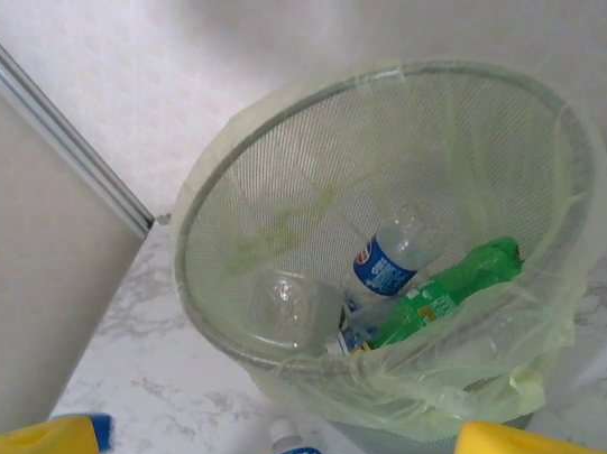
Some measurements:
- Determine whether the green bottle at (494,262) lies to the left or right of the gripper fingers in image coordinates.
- Right.
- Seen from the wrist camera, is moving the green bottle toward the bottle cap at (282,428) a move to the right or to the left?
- Left.
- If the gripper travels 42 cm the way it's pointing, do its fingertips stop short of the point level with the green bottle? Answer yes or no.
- No.
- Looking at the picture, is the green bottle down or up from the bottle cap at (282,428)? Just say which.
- Up.
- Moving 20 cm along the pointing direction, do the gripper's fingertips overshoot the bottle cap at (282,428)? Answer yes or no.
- No.
